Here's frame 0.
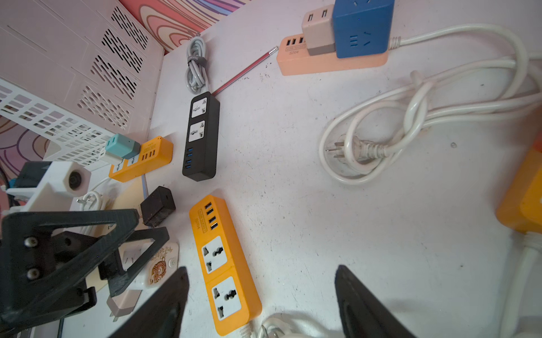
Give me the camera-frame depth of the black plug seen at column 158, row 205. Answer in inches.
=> 13.0 in from the camera.
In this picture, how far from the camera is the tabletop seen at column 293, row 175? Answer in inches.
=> The camera is 10.8 in from the tabletop seen at column 293, row 175.
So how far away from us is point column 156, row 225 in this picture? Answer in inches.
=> It's roughly 13.6 in from the lens.
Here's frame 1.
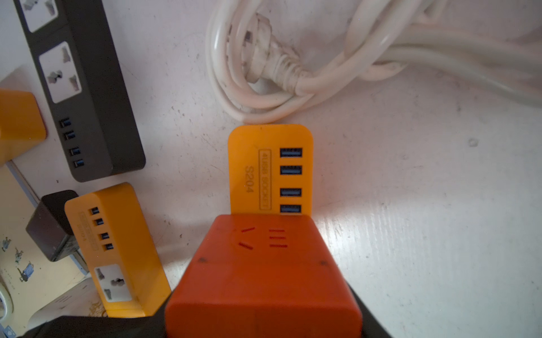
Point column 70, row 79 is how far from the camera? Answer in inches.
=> Roughly 5.6 in.
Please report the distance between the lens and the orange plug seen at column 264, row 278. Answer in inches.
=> Roughly 2.5 in from the viewpoint.
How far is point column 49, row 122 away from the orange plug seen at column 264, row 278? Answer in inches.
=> Just about 10.7 in.
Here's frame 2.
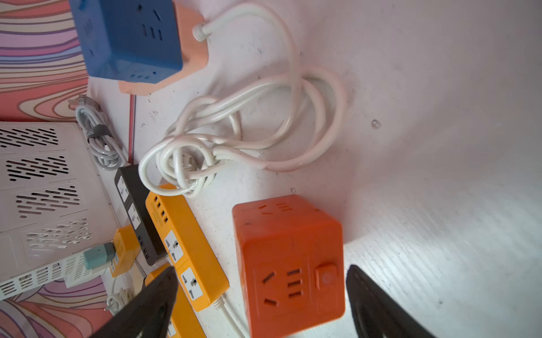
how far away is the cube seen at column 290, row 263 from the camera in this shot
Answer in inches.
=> That's 4.0 in.
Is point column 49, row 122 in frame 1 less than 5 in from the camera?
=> No.
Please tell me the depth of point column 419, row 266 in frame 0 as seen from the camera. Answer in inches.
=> It's roughly 7.3 in from the lens.
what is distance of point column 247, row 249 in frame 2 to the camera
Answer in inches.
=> I'd estimate 3.8 in.
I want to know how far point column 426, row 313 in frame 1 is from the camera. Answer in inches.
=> I'd estimate 5.3 in.
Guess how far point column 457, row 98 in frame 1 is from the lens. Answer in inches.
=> 4.3 in.
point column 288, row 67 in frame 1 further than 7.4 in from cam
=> No.
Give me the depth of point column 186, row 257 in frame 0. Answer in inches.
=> Approximately 11.9 in.
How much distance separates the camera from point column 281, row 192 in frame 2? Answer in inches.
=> It's 6.9 in away.
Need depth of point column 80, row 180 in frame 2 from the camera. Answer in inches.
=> It's roughly 17.8 in from the lens.
